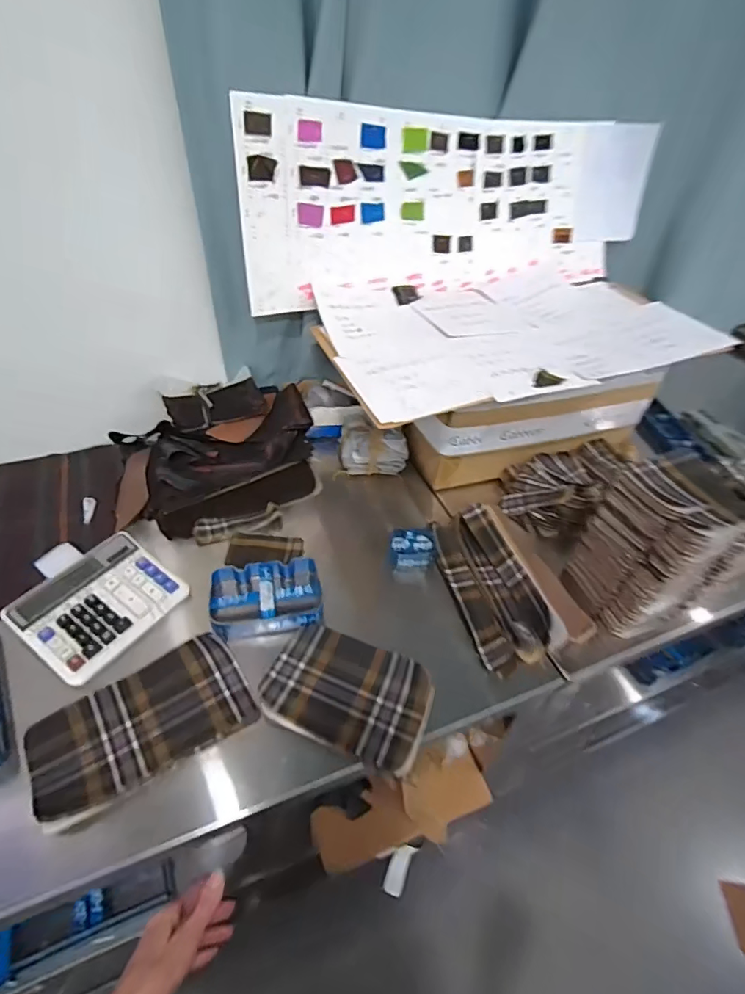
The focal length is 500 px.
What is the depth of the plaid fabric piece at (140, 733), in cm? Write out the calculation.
Edge pixels: (30, 788), (242, 673)
Actual size ~ 27.8 cm
Apparent size = sqrt((242 - 30)**2 + (788 - 673)**2) = 241 px
Distance = focal length * actual size / apparent size = 500 * 27.8 / 241 = 57.7 cm
